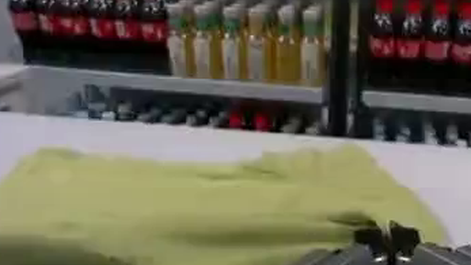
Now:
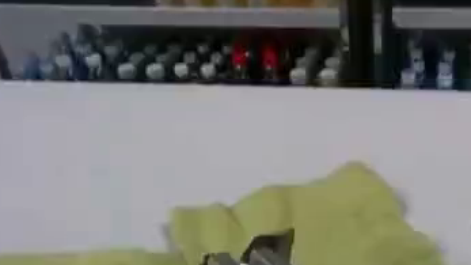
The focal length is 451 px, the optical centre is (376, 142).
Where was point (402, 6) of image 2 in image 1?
[370, 90]
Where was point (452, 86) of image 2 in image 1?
hidden
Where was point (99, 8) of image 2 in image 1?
[123, 75]
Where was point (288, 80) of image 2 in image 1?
hidden
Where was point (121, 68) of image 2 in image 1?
hidden
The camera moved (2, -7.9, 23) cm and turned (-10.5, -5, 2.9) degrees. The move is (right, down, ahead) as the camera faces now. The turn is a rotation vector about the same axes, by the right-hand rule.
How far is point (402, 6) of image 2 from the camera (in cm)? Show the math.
Match in image 1: (370, 90)
Lens distortion: small
Corrected for the turn = (370, 90) rotated by (10.5, 5, -2.9) degrees = (405, 3)
Parallax in x = 405 − 402 = 3 px, too small to triangulate
Estimated depth ≈ 89.4 cm
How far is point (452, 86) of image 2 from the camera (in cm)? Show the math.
Match in image 1: hidden, so can't triangulate
Estimated depth ≈ 103.7 cm
